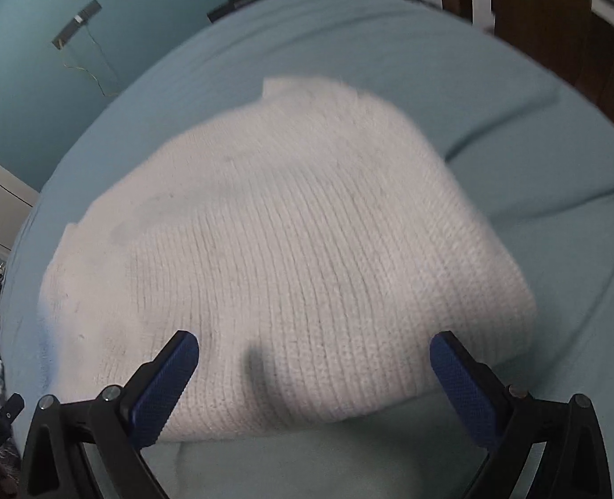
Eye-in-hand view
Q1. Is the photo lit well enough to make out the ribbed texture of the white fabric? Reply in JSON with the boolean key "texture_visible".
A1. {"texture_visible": true}

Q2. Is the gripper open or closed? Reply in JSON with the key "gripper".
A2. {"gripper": "open"}

Q3. Guess how far the sweater at (296, 247) is from the lens.
A3. Looks like 16.8 centimetres.

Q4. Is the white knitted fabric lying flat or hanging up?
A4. lying flat

Q5. Compared with pixel (145, 304), is pixel (491, 239) closer to the camera? (Y/N)
A5. Y.

